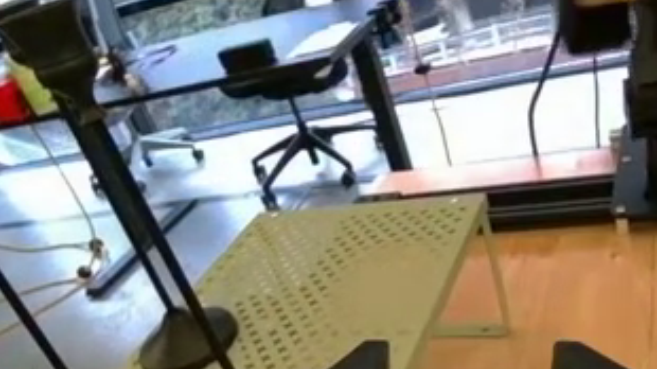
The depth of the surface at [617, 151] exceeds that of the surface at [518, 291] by six inches.
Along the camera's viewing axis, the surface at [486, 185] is thirty-two inches out.
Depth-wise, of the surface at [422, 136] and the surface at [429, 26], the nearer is the surface at [422, 136].
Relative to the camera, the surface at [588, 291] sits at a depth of twenty-four inches.
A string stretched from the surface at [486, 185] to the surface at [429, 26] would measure one hundred eleven inches.
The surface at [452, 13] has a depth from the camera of one hundred thirty-five inches.
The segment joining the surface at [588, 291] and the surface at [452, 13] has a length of one hundred nineteen inches.
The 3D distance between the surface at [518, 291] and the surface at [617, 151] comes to ten inches.
